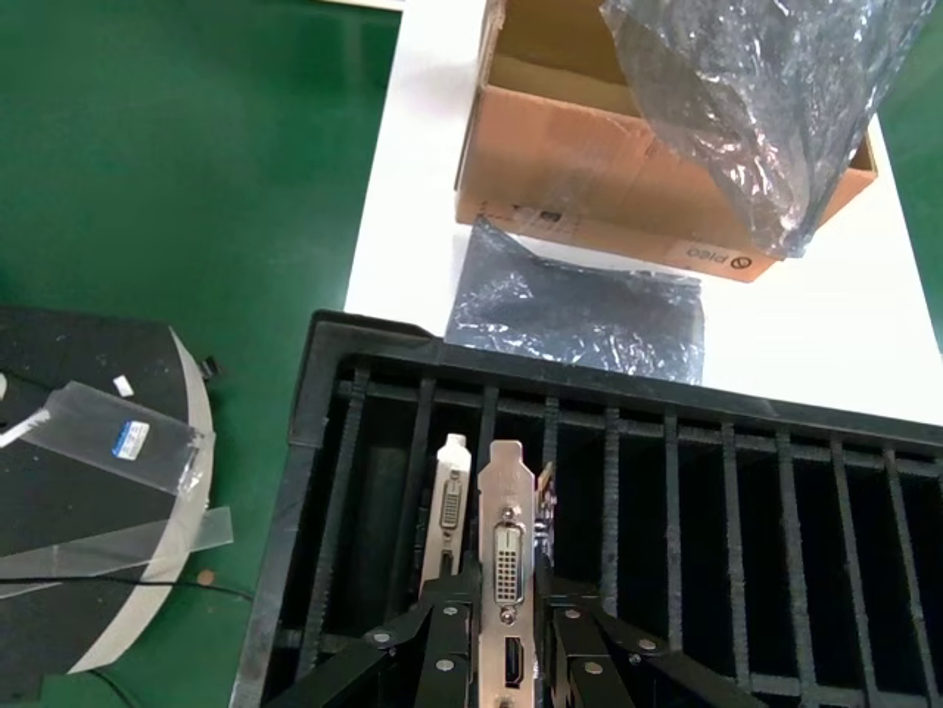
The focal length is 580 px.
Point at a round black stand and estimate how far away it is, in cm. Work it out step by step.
Location: (89, 487)
Edge pixels: (115, 319), (115, 660)
Apparent size = 660 − 319 = 341 px
Physical size ≈ 56.3 cm
Distance from the camera = focal length × physical size ÷ apparent size = 580 × 56.3 ÷ 341 = 95.8 cm
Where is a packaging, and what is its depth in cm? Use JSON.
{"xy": [766, 105], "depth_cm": 30.4}
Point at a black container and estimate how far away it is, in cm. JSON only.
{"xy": [737, 441], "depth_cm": 38.0}
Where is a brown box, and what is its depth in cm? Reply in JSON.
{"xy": [590, 192], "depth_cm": 48.9}
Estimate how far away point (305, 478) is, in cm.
30.6
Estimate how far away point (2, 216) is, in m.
1.256
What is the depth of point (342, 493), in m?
0.323
